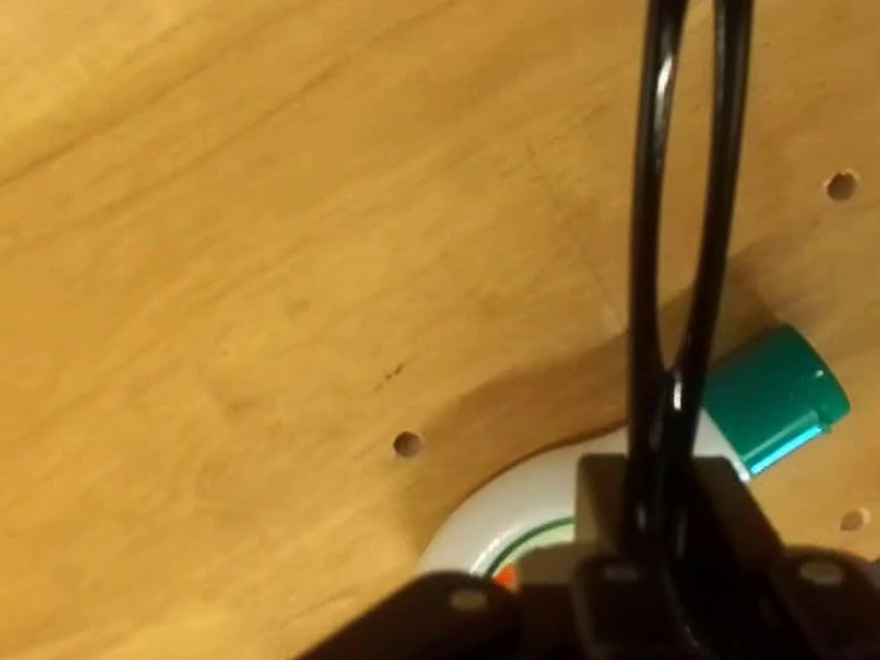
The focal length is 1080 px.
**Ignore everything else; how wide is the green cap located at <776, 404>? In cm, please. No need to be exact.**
4 centimeters

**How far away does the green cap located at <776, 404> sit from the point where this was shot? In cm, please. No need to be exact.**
33 centimeters

